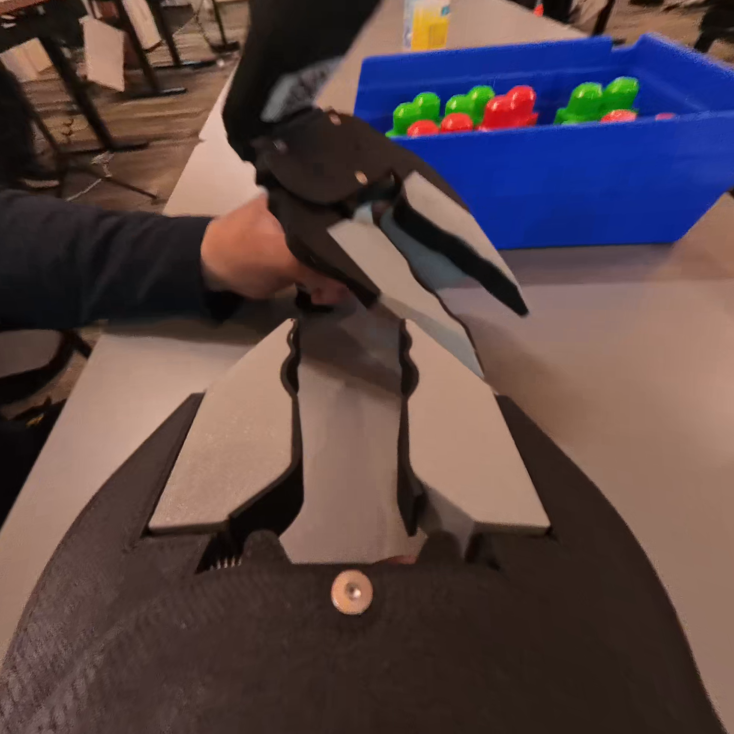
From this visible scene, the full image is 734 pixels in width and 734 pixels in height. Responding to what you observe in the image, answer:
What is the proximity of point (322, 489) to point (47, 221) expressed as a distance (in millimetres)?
281

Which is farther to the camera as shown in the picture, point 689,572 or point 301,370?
point 301,370

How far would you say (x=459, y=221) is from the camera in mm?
189

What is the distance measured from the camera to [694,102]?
0.29m

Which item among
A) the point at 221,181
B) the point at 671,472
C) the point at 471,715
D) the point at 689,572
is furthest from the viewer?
the point at 221,181

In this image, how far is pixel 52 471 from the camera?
0.20 m

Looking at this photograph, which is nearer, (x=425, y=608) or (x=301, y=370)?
(x=425, y=608)

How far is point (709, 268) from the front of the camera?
0.938ft

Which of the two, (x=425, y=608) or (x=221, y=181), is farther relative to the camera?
(x=221, y=181)

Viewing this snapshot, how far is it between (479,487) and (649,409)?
0.667ft

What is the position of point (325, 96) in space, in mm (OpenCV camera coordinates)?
(-75, -476, 583)

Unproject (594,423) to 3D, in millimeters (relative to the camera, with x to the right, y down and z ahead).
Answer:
(132, 32, 211)

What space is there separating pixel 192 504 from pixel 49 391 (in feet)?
4.78

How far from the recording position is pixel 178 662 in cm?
4.3

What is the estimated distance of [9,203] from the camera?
24.8 centimetres

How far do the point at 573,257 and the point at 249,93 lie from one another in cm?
27.5

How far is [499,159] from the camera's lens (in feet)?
0.78

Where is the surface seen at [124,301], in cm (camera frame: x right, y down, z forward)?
(-18.7, -5.1, 25.3)

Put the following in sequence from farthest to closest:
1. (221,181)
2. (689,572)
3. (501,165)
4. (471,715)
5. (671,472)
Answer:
1. (221,181)
2. (501,165)
3. (671,472)
4. (689,572)
5. (471,715)

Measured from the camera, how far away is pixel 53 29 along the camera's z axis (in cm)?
158.0

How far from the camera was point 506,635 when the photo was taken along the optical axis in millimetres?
48

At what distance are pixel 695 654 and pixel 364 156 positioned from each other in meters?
0.27

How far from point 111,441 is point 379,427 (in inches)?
6.68
